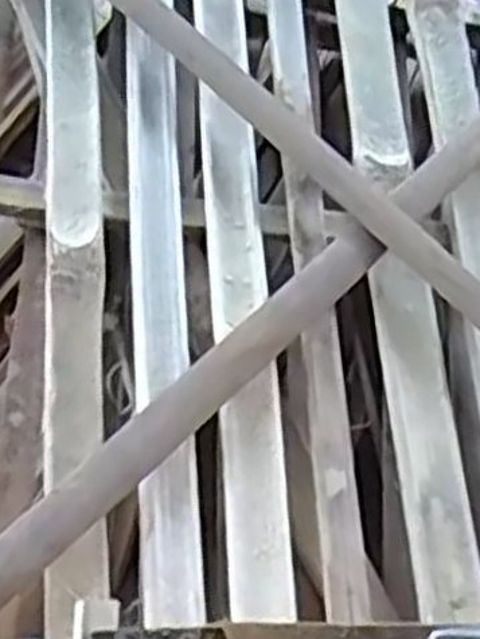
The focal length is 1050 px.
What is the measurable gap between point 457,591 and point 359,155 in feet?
0.85

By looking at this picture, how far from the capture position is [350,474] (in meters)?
0.49

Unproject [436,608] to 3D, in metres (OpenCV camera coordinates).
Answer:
(0.089, 0.131, 0.459)

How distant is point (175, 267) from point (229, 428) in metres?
0.09

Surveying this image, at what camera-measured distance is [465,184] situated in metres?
0.61

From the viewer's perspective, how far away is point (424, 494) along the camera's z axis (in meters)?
0.49

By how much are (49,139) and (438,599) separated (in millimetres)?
307

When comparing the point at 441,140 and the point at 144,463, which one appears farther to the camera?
the point at 441,140

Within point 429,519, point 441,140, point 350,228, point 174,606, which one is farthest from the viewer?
point 441,140

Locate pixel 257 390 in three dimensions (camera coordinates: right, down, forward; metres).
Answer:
(0.008, 0.034, 0.503)

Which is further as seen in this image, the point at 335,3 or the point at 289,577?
the point at 335,3

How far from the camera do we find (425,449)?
0.50m

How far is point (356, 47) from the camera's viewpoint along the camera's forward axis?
64.5cm

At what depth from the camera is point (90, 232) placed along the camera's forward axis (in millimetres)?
531

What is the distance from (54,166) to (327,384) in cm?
17.7

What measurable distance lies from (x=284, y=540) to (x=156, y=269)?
0.507 ft

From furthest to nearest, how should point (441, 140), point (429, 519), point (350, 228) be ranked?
point (441, 140), point (350, 228), point (429, 519)

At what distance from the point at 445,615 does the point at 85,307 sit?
22.1 centimetres

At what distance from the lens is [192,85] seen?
591 mm

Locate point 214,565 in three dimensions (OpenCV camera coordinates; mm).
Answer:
(-12, 108, 455)

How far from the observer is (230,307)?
0.53m

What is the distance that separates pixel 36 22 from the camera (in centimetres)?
61.9

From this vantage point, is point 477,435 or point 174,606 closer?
point 174,606
